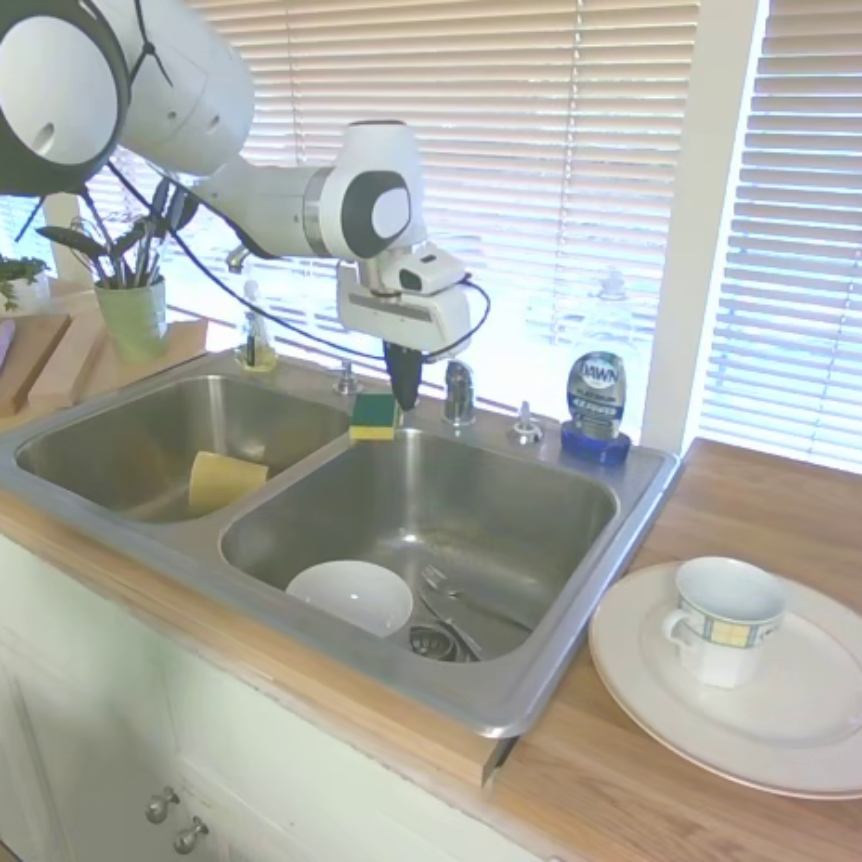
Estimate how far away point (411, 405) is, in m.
0.931
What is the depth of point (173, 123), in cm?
50.1
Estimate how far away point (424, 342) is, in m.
0.839
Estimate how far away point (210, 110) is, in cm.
51.1
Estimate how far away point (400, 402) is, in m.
0.932
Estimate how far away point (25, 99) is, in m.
0.347
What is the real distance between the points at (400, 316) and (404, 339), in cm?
2.8
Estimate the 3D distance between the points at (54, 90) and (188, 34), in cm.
16.0
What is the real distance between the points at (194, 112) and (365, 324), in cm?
43.1
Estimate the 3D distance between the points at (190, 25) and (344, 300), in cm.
45.9
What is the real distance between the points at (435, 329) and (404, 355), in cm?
8.2
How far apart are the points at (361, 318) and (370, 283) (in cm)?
8.8
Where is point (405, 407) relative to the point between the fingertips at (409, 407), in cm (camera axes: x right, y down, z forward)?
-0.5, 0.0, -1.3
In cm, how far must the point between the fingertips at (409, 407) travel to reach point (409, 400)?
2.0
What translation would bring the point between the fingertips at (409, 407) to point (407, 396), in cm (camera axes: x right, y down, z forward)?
-0.3, -1.4, -2.5
